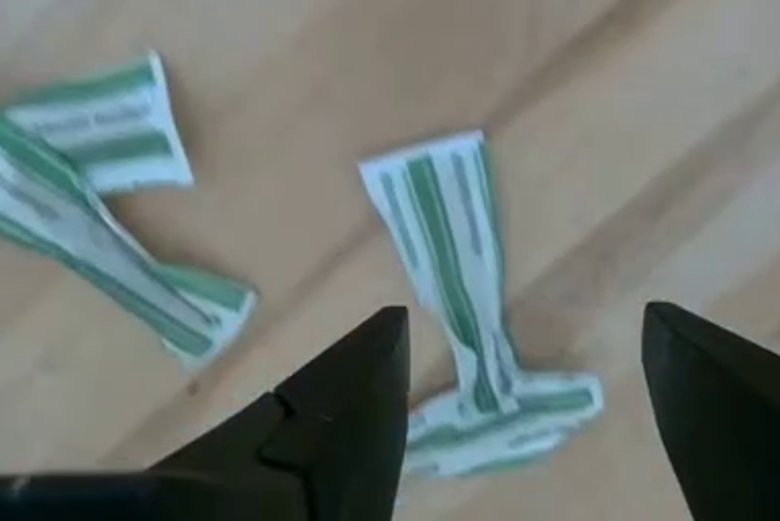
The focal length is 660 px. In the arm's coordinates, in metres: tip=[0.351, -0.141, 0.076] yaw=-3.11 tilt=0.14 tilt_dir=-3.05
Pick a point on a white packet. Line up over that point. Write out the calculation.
White packet: at (99, 115)
Where the gripper would land: (459, 186)
Offset right in the image ≈ -0.089 m
Offset up in the image ≈ 0.024 m
Image right, in the arm's axes = (cos(yaw), sin(yaw)) = (cos(-3.11), sin(-3.11)) = (-1.000, -0.032)
Image up, in the arm's axes = (-sin(yaw), cos(yaw)) = (0.032, -1.000)
Move = offset right * image right + offset up * image up = -0.089 * (-1.000, -0.032) + 0.024 * (0.032, -1.000) = (0.090, -0.021) m
Target = tip + move = (0.351, -0.141) + (0.090, -0.021) = (0.441, -0.162) m
Length of the move = sqrt(0.090^2 + (-0.021)^2) = 0.092 m
Already lined up (within 0.02 m)? 0.092 >= 0.02, so no
